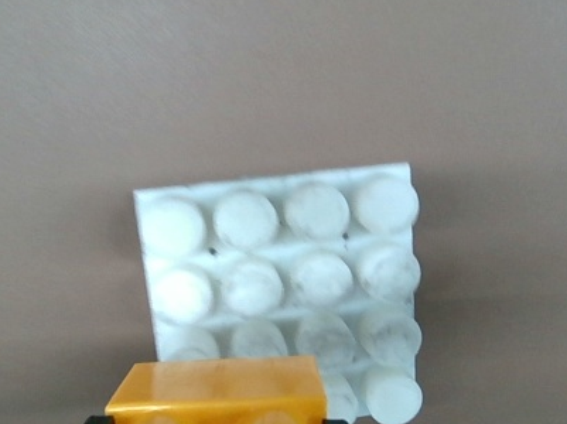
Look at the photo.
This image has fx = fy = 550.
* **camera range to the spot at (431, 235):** 0.28 m
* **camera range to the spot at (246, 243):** 0.24 m
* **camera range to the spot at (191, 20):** 0.24 m
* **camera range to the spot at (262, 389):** 0.16 m
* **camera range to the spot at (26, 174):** 0.24 m
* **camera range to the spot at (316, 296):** 0.25 m
